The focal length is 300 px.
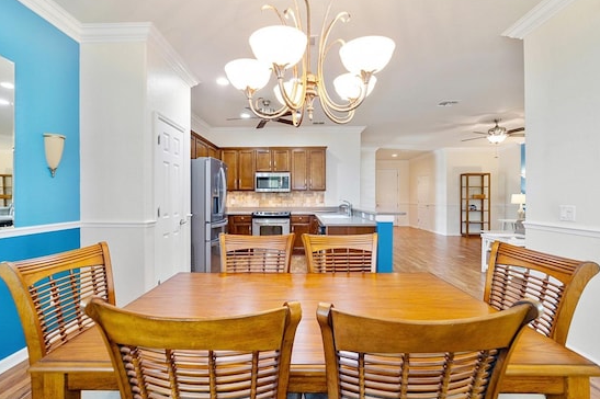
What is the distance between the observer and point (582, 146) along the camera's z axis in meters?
2.08

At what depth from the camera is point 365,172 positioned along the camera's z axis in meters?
8.39

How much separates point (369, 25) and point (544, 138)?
1.65 metres

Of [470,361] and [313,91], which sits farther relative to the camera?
[313,91]

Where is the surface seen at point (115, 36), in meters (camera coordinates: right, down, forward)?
(-1.58, -1.39, 2.56)

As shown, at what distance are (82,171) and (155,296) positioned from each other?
1.96 m

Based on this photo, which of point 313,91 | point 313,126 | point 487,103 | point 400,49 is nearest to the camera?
point 313,91

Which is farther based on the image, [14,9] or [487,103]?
[487,103]

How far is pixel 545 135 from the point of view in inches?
93.7

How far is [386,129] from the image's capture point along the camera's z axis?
21.4 ft

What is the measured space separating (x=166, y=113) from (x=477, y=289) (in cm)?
409

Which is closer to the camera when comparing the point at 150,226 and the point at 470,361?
the point at 470,361

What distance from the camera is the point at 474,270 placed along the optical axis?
4791 mm

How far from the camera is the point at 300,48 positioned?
4.50ft

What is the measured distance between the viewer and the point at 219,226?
442cm

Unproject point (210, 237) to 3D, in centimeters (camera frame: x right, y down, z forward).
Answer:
(-122, 51, 407)

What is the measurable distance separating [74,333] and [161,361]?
2.77 ft

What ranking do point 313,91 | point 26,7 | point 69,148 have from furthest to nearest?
point 69,148, point 26,7, point 313,91

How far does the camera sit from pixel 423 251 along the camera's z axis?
633 cm

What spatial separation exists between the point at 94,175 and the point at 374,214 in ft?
9.50

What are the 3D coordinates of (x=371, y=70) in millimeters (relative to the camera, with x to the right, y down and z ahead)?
(349, -634, 1501)

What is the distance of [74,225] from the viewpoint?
8.26 ft

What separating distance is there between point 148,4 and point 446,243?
24.0 ft
